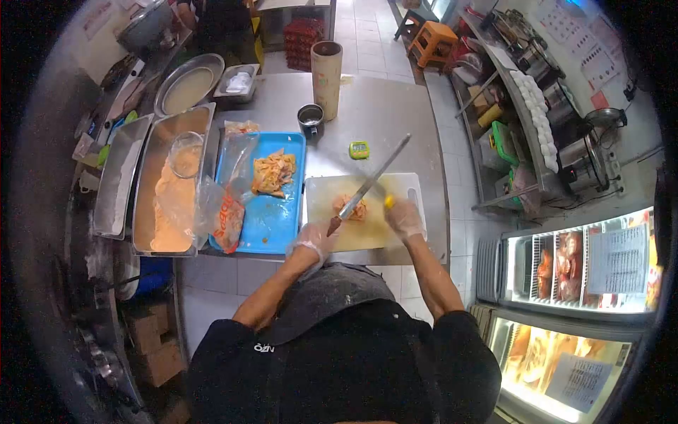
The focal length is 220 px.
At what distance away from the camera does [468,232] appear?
157.9 centimetres

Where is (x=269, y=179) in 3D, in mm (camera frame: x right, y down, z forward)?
(-226, -116, 642)

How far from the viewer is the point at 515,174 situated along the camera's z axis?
1.28 meters

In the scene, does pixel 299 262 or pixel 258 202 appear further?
pixel 258 202

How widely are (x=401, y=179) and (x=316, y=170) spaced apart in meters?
0.30

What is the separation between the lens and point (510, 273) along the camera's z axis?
47.15 inches

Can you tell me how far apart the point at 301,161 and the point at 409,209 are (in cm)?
38.4

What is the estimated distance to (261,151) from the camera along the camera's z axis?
0.68 metres

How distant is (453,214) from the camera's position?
1665 millimetres

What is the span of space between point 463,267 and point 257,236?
5.338ft

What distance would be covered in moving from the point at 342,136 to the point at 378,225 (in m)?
0.35

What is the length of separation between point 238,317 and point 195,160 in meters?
0.59

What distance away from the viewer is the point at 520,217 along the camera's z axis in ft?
3.99

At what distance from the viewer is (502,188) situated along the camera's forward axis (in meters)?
1.36

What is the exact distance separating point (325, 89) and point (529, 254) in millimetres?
1610

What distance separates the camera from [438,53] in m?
1.61

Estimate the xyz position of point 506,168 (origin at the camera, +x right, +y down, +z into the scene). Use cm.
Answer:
(130.9, -39.1, 133.5)

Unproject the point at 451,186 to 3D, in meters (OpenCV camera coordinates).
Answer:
(0.933, -0.265, 1.683)

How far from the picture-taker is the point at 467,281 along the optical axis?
1.51 m
